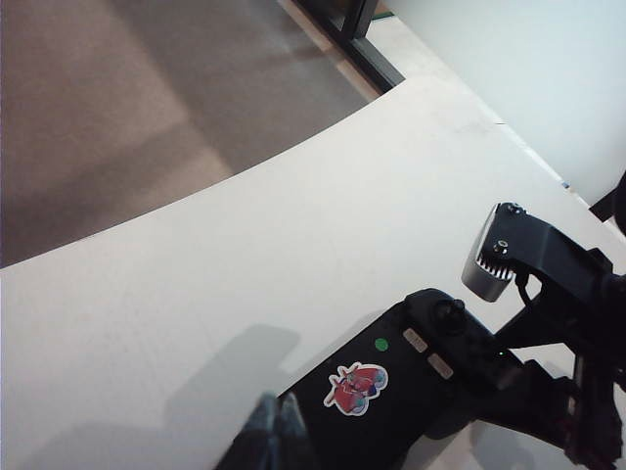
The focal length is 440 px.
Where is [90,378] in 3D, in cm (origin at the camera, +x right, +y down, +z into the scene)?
(-14.9, 9.2, 28.9)

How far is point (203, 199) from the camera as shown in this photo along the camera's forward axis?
1.269 feet

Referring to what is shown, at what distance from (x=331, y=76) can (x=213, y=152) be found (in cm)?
52.3

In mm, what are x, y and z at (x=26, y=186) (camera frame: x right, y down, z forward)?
(-659, -111, 999)

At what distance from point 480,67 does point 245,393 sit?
113.1cm

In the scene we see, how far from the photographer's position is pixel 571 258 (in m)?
0.256

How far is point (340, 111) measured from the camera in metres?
1.401

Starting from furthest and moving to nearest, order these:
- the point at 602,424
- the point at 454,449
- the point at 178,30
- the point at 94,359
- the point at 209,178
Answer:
the point at 178,30 > the point at 209,178 > the point at 454,449 > the point at 94,359 > the point at 602,424

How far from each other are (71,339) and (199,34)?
4.349 feet

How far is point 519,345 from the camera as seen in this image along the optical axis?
1.070ft

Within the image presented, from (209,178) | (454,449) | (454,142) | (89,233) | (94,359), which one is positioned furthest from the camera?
(209,178)

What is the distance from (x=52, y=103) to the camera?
1127mm

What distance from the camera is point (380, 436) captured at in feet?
0.966

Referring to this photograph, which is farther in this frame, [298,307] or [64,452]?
[298,307]

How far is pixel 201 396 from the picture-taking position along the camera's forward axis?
305 mm

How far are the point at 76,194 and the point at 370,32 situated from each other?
3.712 ft

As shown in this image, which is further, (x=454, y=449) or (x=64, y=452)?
(x=454, y=449)

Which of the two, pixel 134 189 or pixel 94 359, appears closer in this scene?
pixel 94 359

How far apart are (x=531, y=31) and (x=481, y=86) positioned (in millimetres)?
187

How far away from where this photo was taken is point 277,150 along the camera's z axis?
1.252 meters

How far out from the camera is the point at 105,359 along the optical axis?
0.297m

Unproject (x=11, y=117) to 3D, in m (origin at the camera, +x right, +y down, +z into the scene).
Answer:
(-0.749, -0.286, 1.075)

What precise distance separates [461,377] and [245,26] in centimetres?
144.4
